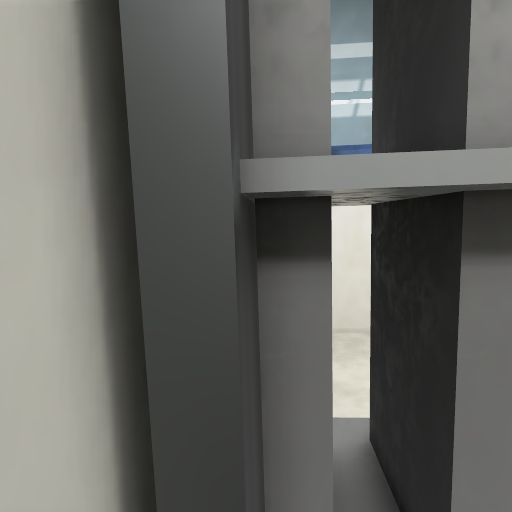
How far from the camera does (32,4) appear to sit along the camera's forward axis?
131 mm

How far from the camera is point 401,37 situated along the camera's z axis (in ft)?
1.18

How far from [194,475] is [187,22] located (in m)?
0.23

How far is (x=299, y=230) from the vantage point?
25.9 centimetres

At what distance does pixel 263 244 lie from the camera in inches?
10.33

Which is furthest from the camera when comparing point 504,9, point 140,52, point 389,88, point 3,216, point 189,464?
point 389,88

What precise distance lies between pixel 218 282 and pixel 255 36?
0.20 metres

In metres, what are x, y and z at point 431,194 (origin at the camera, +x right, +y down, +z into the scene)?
(0.153, -0.054, 0.285)

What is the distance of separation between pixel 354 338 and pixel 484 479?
8.553ft

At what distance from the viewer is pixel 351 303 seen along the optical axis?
2.86 metres

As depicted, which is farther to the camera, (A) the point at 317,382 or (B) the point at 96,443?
(A) the point at 317,382

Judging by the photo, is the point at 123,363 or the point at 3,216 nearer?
the point at 3,216

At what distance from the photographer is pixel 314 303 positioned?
26.6cm

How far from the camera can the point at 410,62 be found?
0.34m

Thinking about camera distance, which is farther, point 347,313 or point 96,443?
point 347,313

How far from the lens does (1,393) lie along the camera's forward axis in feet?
0.37

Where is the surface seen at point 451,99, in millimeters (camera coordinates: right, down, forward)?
(158, -126, 263)

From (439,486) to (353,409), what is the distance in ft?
5.28

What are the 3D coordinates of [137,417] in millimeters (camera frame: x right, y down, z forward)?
(-79, 108, 219)

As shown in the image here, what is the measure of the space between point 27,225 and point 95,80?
0.322ft

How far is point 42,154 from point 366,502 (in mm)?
508

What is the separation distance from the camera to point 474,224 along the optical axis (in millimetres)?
251

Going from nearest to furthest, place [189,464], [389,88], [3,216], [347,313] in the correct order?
[3,216]
[189,464]
[389,88]
[347,313]
